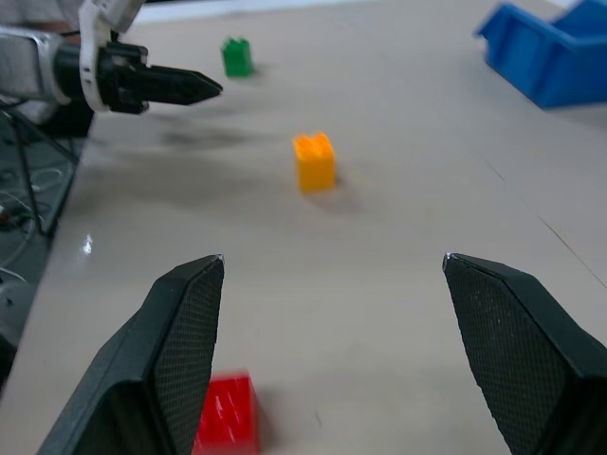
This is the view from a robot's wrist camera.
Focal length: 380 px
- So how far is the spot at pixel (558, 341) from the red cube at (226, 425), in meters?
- About 0.128 meters
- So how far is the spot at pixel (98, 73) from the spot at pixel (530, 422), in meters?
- About 0.354 meters
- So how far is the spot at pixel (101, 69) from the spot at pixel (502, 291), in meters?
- About 0.337 meters
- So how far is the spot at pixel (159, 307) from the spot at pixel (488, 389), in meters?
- About 0.069 meters
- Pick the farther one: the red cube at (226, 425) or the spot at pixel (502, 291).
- The red cube at (226, 425)
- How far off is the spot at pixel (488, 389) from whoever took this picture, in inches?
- About 3.1 inches
